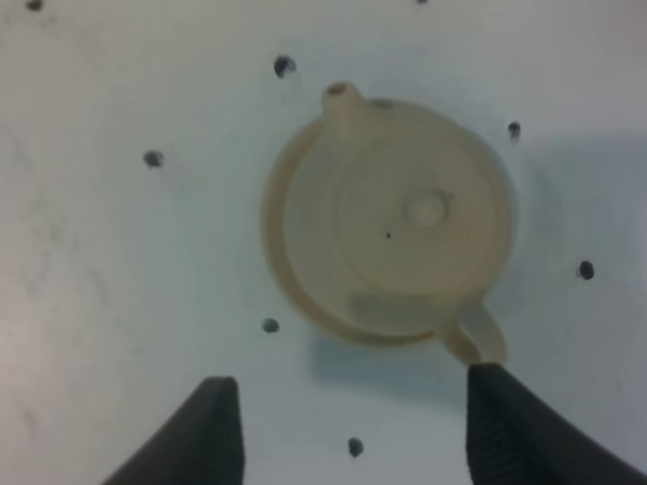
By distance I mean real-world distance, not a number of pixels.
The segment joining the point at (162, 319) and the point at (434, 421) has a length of 13cm.
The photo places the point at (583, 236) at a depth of 29cm.
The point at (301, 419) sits 27cm from the camera.
